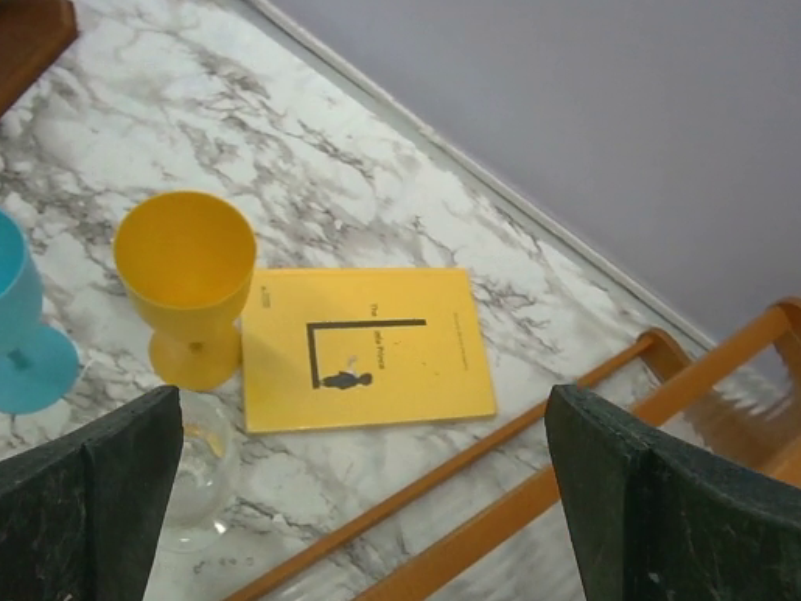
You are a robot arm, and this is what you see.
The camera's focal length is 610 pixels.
- Along whichever side is longest, how long is the yellow book (centimetres)? Tell me briefly.
- Estimated 21.4 centimeters.
- Quick one: depth of the yellow book (centimetres)? Answer in a sentence.
- The depth is 53.1 centimeters.
